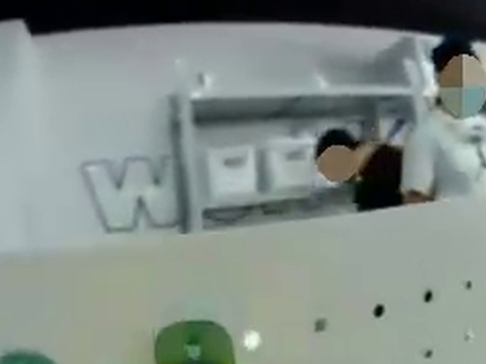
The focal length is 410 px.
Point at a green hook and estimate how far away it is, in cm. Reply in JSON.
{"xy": [194, 347], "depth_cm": 11.7}
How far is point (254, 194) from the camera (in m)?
2.040
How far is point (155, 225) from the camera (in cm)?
254.0
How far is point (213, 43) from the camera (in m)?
2.756
